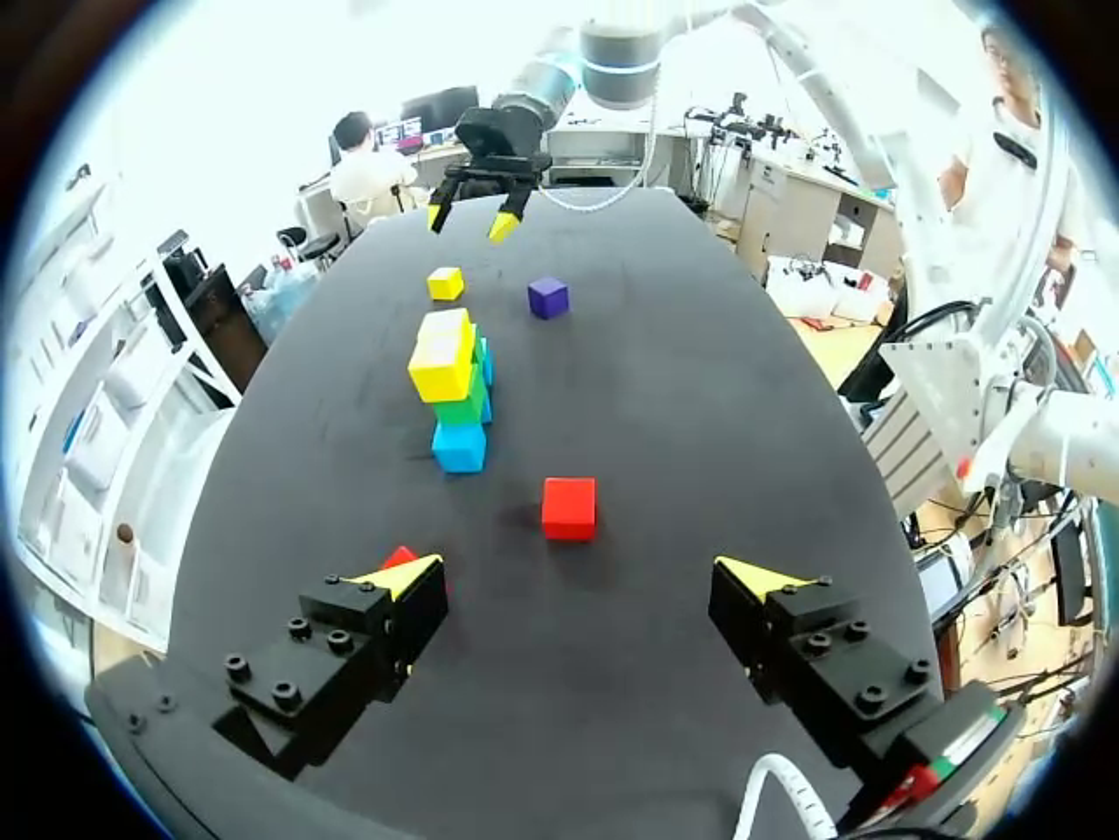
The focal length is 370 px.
- width of the solid red cube located at (569, 497)?
A: 3 centimeters B: 2 centimeters
- A: 3 centimeters
- As seen in the photo, which lies farther from the camera: the yellow cube located at (441, 359) or the blue cube located at (457, 445)?
A: the yellow cube B: the blue cube
- B: the blue cube
